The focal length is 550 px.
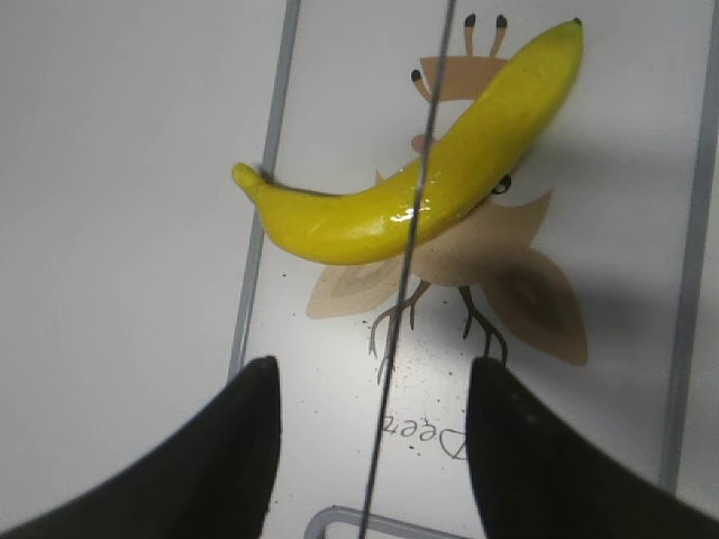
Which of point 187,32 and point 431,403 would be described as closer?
point 431,403

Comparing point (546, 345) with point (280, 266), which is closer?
point (546, 345)

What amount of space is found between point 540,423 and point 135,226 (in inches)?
11.34

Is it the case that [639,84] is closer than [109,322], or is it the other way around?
[639,84]

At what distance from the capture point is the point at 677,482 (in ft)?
0.847

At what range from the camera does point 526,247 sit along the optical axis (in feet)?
0.892

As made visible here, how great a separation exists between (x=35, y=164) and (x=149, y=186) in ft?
0.262

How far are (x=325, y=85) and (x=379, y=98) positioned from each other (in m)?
0.031

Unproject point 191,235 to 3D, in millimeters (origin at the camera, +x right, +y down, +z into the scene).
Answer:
(-98, -10, 316)

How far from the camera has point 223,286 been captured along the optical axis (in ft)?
1.016

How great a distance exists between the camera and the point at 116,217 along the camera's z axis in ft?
1.071

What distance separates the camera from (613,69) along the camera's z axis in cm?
26.9

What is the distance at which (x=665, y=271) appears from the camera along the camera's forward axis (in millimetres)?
259

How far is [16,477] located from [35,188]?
175 mm

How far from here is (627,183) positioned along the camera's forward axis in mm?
265

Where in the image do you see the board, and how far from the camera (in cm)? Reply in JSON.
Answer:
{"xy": [629, 259], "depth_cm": 26.2}

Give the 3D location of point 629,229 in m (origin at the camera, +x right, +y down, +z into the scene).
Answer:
(0.127, -0.011, 0.263)

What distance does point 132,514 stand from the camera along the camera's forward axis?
0.213 feet
